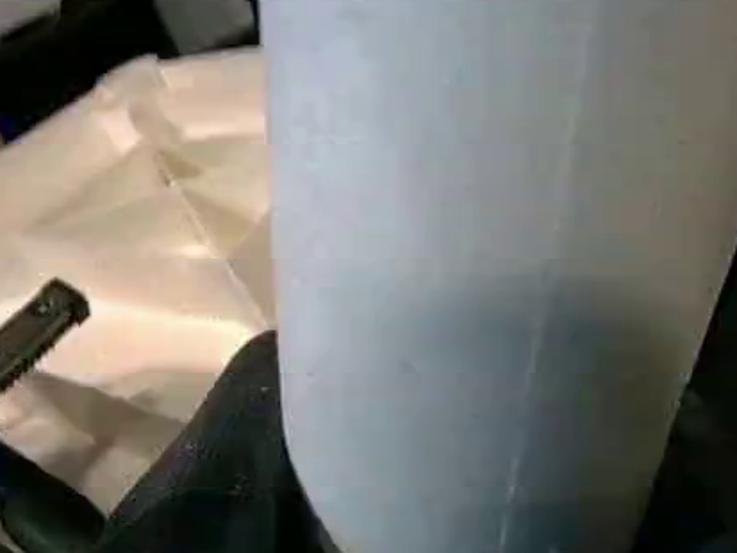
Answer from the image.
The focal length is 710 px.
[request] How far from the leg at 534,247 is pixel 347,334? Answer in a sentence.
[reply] They're about 1.7 cm apart.
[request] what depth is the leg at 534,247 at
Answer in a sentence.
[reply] That's 4.8 cm.
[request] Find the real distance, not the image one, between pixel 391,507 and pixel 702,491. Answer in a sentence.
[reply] They're about 2.9 cm apart.
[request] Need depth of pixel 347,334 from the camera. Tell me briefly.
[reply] Estimated at 5.6 cm.
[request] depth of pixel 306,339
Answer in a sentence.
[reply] The depth is 6.1 cm.
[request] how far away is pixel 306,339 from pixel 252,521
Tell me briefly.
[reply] approx 1.7 cm
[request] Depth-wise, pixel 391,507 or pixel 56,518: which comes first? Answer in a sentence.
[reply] It's pixel 391,507.
